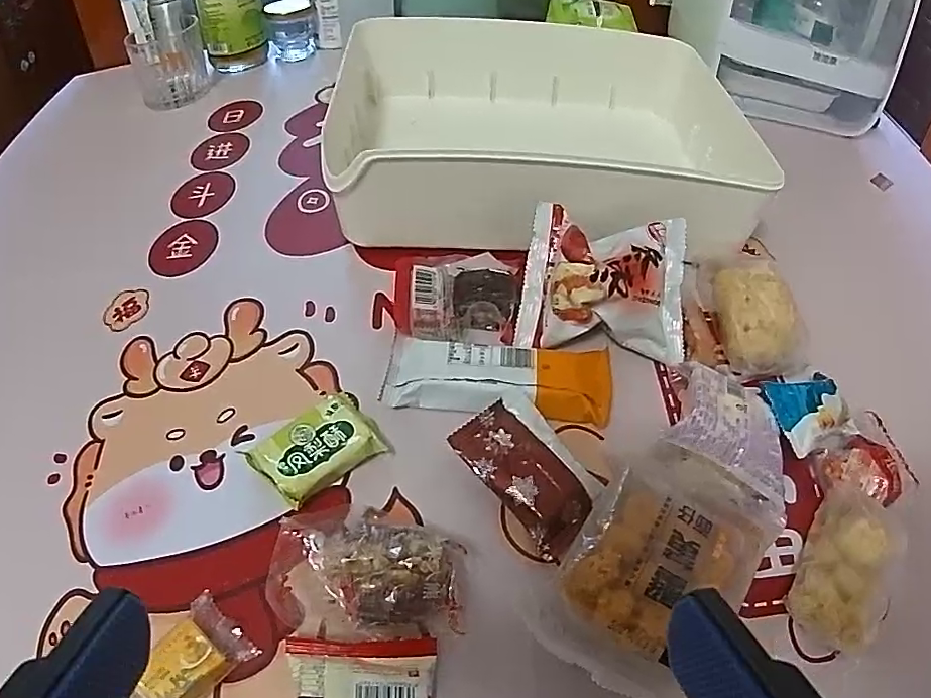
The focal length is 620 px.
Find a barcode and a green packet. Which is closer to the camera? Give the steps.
Barcode: at (384, 695), depth ≈ 25.3 cm
Green packet: at (318, 447), depth ≈ 31.8 cm
Comparison: 25.3 < 31.8
Closer: barcode
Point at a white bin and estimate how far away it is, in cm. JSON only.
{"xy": [548, 139], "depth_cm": 49.8}
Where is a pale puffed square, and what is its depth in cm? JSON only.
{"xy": [754, 318], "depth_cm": 34.8}
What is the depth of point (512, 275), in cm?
37.9
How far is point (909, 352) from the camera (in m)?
0.366
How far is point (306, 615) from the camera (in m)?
0.287
